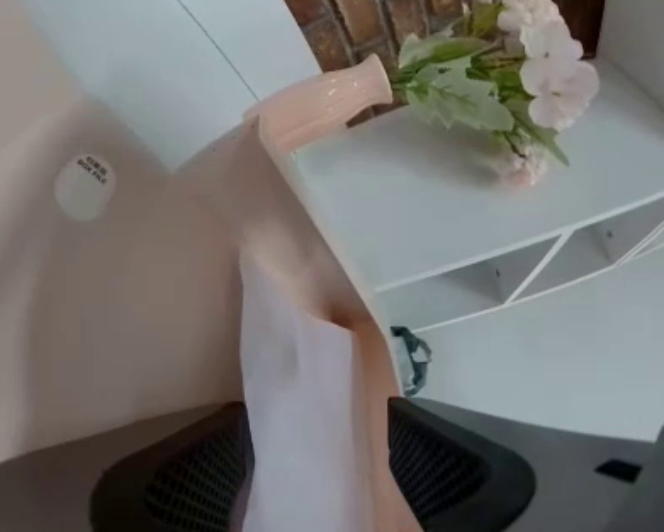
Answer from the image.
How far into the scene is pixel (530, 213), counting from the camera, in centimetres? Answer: roughly 20 centimetres
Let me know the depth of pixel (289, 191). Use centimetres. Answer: roughly 10 centimetres
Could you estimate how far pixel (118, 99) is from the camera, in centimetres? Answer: roughly 9 centimetres
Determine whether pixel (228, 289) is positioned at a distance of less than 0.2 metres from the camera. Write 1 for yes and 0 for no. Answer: 1
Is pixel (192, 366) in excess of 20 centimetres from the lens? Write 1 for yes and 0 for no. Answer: 0
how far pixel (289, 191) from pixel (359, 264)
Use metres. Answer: roughly 0.15 metres
